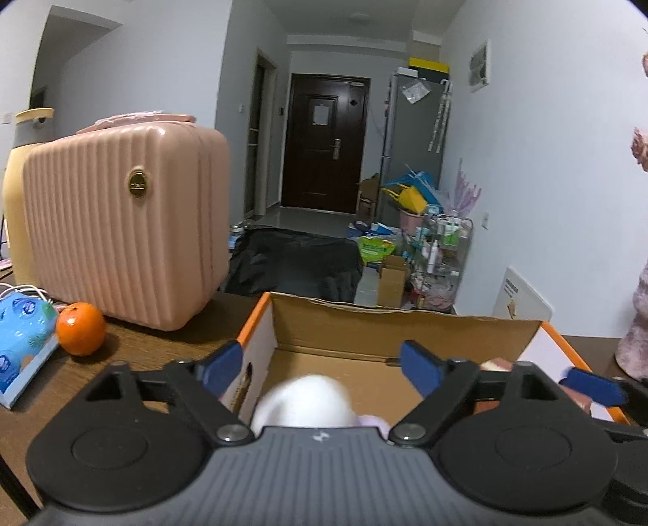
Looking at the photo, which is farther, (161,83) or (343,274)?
(161,83)

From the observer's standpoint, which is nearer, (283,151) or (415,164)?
(415,164)

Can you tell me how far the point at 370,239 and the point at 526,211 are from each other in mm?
1553

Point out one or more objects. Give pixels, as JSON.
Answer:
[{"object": "white fluffy ball", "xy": [304, 400]}]

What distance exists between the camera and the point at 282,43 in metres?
3.324

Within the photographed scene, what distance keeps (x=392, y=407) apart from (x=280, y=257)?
3.044 feet

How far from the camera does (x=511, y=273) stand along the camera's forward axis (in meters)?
1.181

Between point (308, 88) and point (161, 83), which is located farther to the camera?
point (308, 88)

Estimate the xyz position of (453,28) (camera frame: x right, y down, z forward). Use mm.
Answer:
(1274, -2357, 2032)

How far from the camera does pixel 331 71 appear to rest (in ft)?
12.557

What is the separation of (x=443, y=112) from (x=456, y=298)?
173.6 centimetres

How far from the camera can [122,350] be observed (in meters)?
0.285

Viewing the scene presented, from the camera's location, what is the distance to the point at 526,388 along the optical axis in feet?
0.270

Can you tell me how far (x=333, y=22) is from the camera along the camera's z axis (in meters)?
2.958

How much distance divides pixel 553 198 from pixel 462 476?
4.103 ft

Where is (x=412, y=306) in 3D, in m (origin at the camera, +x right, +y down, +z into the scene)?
(0.622, 0.248, 2.029)

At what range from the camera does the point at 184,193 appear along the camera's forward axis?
0.269 metres

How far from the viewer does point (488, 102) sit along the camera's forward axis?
4.847 feet
